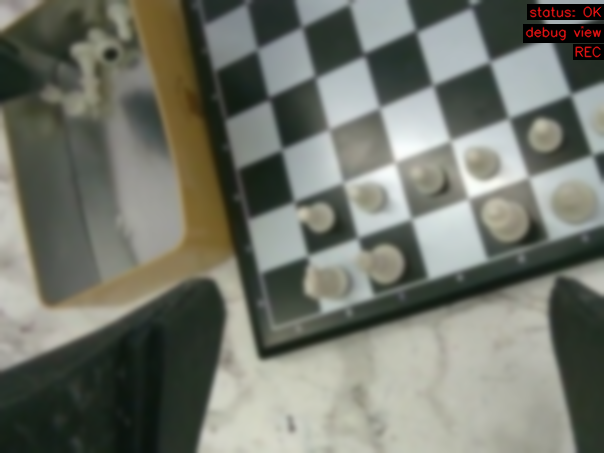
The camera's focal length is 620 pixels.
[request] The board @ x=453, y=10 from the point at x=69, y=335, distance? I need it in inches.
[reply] 13.0
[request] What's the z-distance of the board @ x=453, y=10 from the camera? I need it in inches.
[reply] 12.2
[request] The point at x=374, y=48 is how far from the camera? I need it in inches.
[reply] 13.0
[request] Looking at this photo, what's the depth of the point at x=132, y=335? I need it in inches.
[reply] 4.3
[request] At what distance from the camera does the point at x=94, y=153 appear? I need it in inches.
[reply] 17.6
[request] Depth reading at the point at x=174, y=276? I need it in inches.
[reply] 15.3
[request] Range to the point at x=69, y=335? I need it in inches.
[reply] 17.7
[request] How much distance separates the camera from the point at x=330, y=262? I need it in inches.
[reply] 13.2
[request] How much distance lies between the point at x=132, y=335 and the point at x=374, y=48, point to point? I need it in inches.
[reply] 10.2
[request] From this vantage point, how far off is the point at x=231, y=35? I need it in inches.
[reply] 15.0
